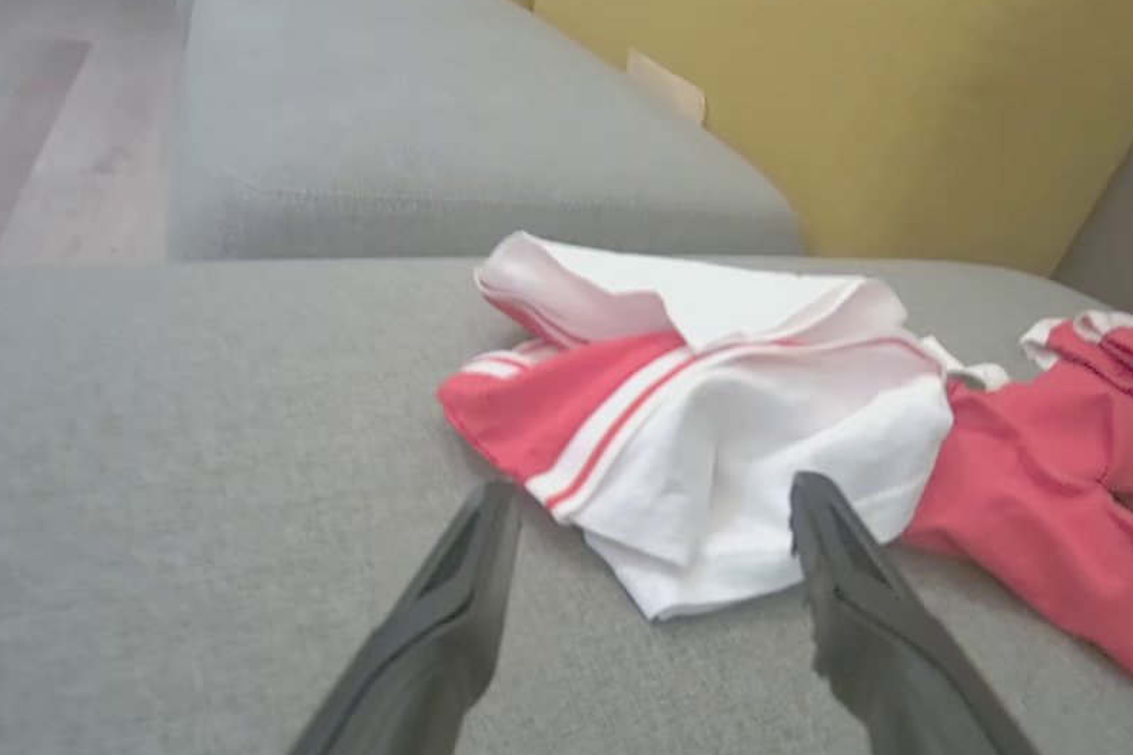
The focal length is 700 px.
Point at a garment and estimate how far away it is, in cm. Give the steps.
Location: (734, 433)
Edge pixels: (442, 407), (931, 470)
Size in pixels = sqrt((931 - 442)^2 + (470 - 407)^2) = 493 px
True size: about 15.3 cm
Depth = focal length * true size / size in pixels = 700 * 15.3 / 493 = 21.7 cm
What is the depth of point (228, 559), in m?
0.180
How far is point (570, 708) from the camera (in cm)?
16.9
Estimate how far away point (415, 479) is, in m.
0.215
